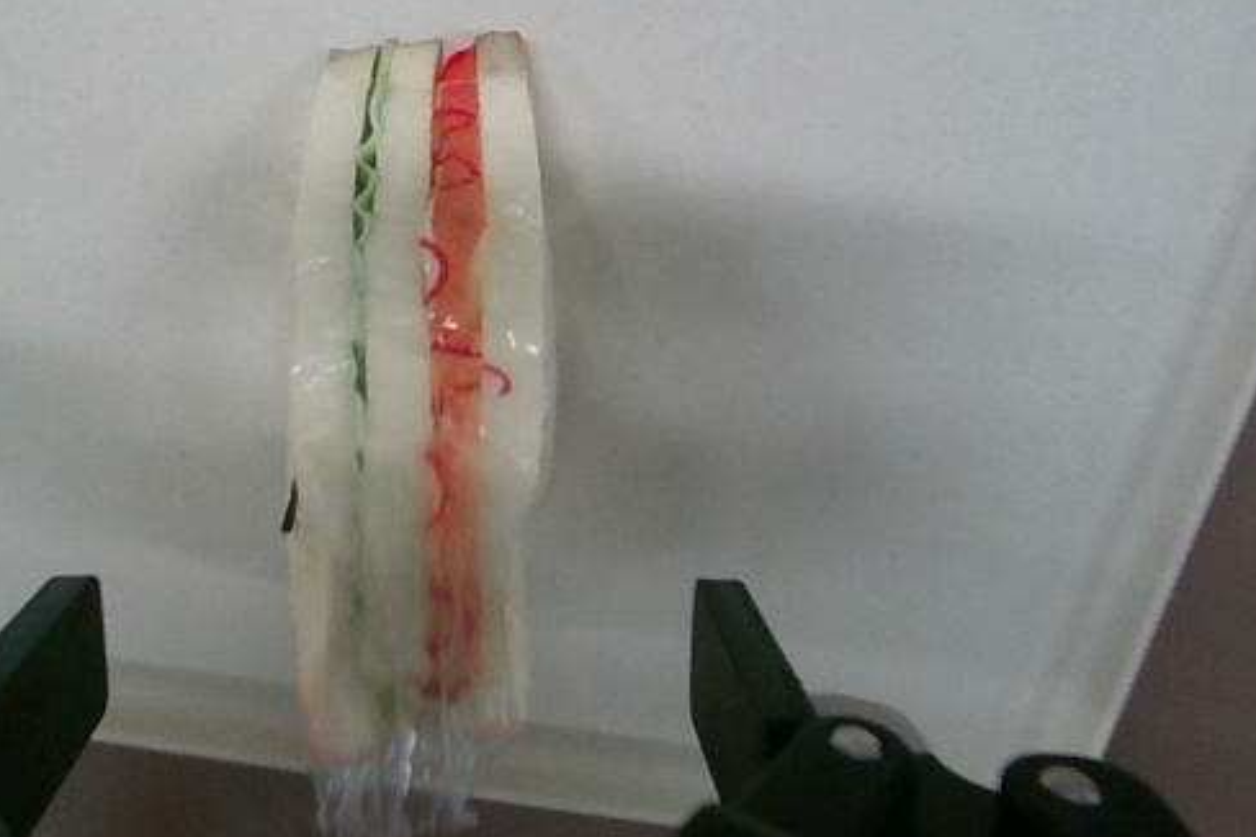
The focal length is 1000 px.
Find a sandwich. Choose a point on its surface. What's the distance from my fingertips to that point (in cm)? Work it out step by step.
Where the fingertips would meet: pixel (406, 593), depth ≈ 16.3 cm
Sandwich: pixel (420, 415), depth ≈ 18.3 cm
Ahead = object depth - fingertip depth = 18.3 - 16.3 = 2.0 cm
Right of the fingertips ≈ 0.1 cm
Down from the fingertips ≈ -2.6 cm
Straight-line distance = sqrt(ahead^2 + right^2 + down^2) = sqrt(2.0^2 + 0.1^2 + (-2.6)^2) = 3.3 cm
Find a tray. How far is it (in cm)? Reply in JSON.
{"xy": [886, 158], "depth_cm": 24.1}
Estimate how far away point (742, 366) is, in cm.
25.6
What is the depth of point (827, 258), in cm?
24.8
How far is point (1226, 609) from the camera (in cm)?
27.4
